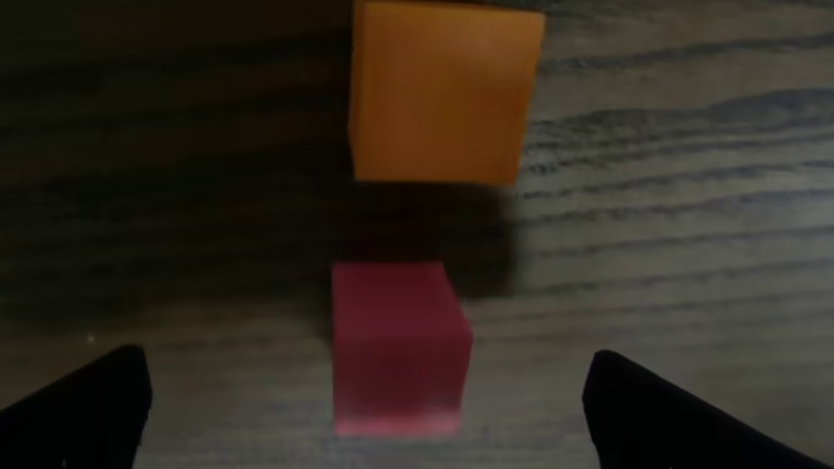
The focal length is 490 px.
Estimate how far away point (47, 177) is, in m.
0.097
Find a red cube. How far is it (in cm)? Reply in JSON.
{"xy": [400, 345], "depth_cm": 8.7}
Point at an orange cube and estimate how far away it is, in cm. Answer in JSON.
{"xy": [446, 90], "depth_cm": 7.0}
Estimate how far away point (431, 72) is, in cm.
6.9
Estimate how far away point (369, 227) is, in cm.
10.7
